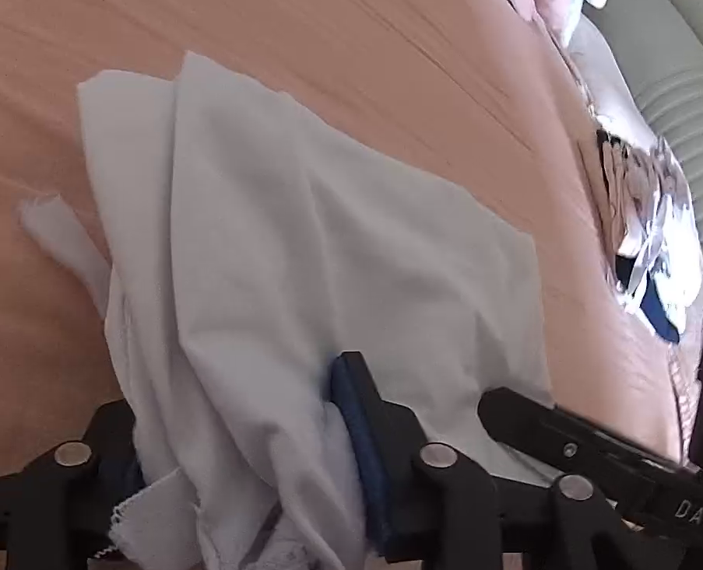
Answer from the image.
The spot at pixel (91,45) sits 12 cm from the camera.
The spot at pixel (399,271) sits 16 cm from the camera.
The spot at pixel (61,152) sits 11 cm from the camera.
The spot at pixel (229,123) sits 12 cm from the camera.
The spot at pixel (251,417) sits 9 cm from the camera.
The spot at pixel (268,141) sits 13 cm from the camera.
